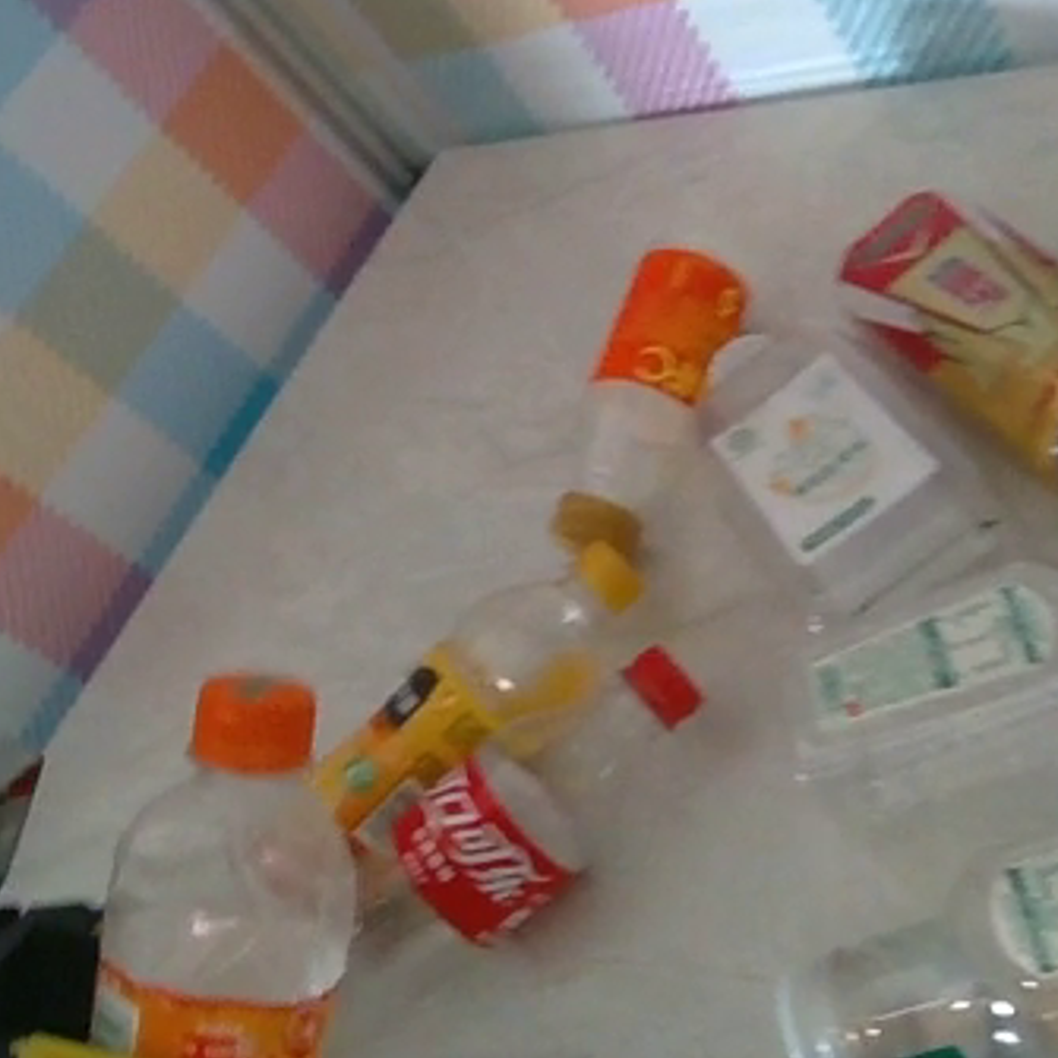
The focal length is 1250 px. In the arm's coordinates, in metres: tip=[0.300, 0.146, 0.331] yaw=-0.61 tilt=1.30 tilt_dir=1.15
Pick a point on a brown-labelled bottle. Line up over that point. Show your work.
Brown-labelled bottle: pixel (1015, 326)
Where the gripper would land: below the picture
Error right in the picture: about 0.039 m
Error up in the picture: about 0.300 m
Picture right, in the arm's axes = (cos(yaw), sin(yaw)) = (cos(-0.61), sin(-0.61)) = (0.820, -0.573)
Picture up, in the arm's axes = (-sin(yaw), cos(yaw)) = (0.573, 0.820)
Move = error right * picture right + error up * picture up = 0.039 * (0.820, -0.573) + 0.300 * (0.573, 0.820) = (0.204, 0.224) m
Goal = tip + move = (0.300, 0.146) + (0.204, 0.224) = (0.504, 0.370) m
Length of the move = sqrt(0.204^2 + 0.224^2) = 0.303 m
Lined up before the move (within 0.02 m)? 0.303 >= 0.02, so no
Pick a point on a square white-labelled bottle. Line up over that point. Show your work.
Square white-labelled bottle: pixel (819, 453)
Where the gripper would land: below the picture
Error right in the picture: about -0.044 m
Error up in the picture: about 0.296 m
Picture right, in the arm's axes = (cos(yaw), sin(yaw)) = (cos(-0.61), sin(-0.61)) = (0.820, -0.573)
Picture up, in the arm's axes = (-sin(yaw), cos(yaw)) = (0.573, 0.820)
Move = error right * picture right + error up * picture up = -0.044 * (0.820, -0.573) + 0.296 * (0.573, 0.820) = (0.134, 0.268) m
Goal = tip + move = (0.300, 0.146) + (0.134, 0.268) = (0.434, 0.414) m
Length of the move = sqrt(0.134^2 + 0.268^2) = 0.300 m
Lined up before the move (within 0.02 m)? 0.300 >= 0.02, so no
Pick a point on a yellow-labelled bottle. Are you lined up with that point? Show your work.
Yellow-labelled bottle: pixel (427, 718)
Where the gripper would land: below the picture
Error right in the picture: about -0.227 m
Error up in the picture: about 0.244 m
Picture right, in the arm's axes = (cos(yaw), sin(yaw)) = (cos(-0.61), sin(-0.61)) = (0.820, -0.573)
Picture up, in the arm's axes = (-sin(yaw), cos(yaw)) = (0.573, 0.820)
Move = error right * picture right + error up * picture up = -0.227 * (0.820, -0.573) + 0.244 * (0.573, 0.820) = (-0.046, 0.330) m
Goal = tip + move = (0.300, 0.146) + (-0.046, 0.330) = (0.254, 0.476) m
Length of the move = sqrt((-0.046)^2 + 0.330^2) = 0.333 m
Lined up (within 0.02 m)? 0.333 >= 0.02, so no
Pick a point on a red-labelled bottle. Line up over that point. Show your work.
Red-labelled bottle: pixel (491, 851)
Where the gripper would land: below the picture
Error right in the picture: about -0.197 m
Error up in the picture: about 0.179 m
Picture right, in the arm's axes = (cos(yaw), sin(yaw)) = (cos(-0.61), sin(-0.61)) = (0.820, -0.573)
Picture up, in the arm's axes = (-sin(yaw), cos(yaw)) = (0.573, 0.820)
Move = error right * picture right + error up * picture up = -0.197 * (0.820, -0.573) + 0.179 * (0.573, 0.820) = (-0.059, 0.260) m
Goal = tip + move = (0.300, 0.146) + (-0.059, 0.260) = (0.241, 0.406) m
Length of the move = sqrt((-0.059)^2 + 0.260^2) = 0.267 m
Lined up before the move (within 0.02 m)? 0.267 >= 0.02, so no
